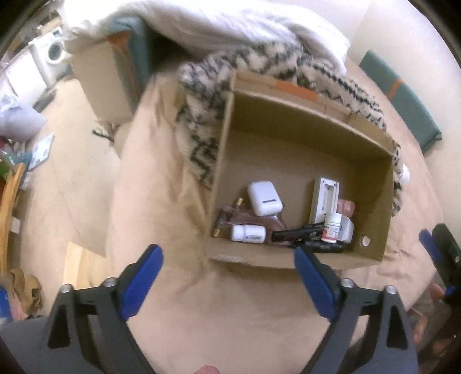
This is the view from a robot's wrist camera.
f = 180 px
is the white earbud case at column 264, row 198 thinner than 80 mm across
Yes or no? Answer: Yes
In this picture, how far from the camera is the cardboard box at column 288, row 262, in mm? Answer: Depth: 193 mm.
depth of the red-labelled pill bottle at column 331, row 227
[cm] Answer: It's 24.2 cm away.
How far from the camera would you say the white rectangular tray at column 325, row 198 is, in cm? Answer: Its depth is about 27.0 cm.
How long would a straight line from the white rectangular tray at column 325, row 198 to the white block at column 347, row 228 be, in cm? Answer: That's roughly 6.7 cm.
